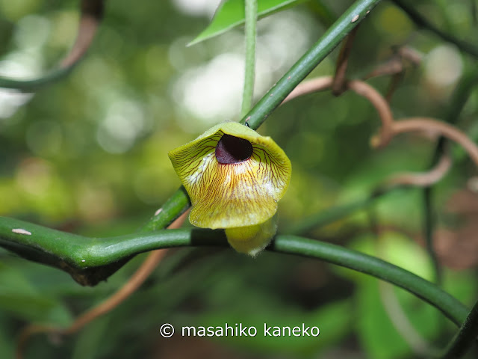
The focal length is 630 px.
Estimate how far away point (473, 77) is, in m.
0.152
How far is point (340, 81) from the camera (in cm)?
13.1
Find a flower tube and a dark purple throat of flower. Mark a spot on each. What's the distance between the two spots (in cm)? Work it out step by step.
Flower tube: pixel (234, 183), depth ≈ 10.4 cm
Dark purple throat of flower: pixel (233, 149), depth ≈ 10.8 cm
Gap across the image ≈ 0.6 cm
Depth gap = 10.8 − 10.4 = 0.4 cm
Total distance = √(gap across the image² + depth gap²) = √(0.6² + 0.4²) = 0.7 cm
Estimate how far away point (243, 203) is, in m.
0.099
